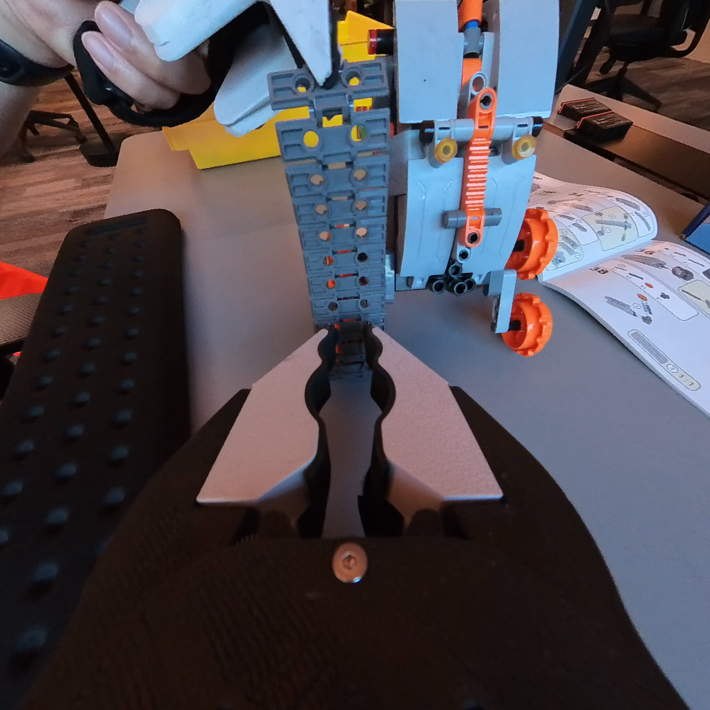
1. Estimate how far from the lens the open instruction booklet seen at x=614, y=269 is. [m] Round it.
0.24
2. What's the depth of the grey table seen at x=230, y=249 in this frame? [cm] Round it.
28
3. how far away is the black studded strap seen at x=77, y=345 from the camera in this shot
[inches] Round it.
8
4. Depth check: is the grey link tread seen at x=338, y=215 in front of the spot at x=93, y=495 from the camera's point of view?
yes
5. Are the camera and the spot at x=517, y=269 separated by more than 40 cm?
no
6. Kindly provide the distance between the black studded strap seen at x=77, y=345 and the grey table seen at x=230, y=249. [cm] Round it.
14
